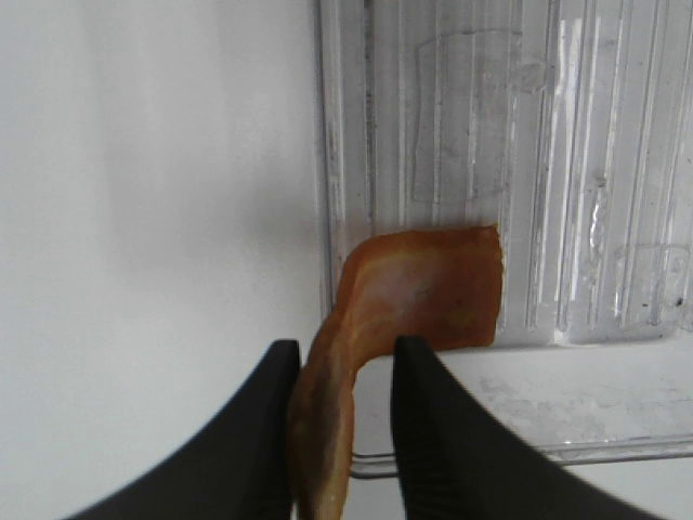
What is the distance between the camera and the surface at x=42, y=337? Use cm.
17.7 cm
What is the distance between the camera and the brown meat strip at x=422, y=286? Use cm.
17.6 cm
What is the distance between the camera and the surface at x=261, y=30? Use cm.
15.6 cm
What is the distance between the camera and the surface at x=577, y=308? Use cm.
18.8 cm
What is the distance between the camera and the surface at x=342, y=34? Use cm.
15.8 cm
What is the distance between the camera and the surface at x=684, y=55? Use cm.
16.6 cm
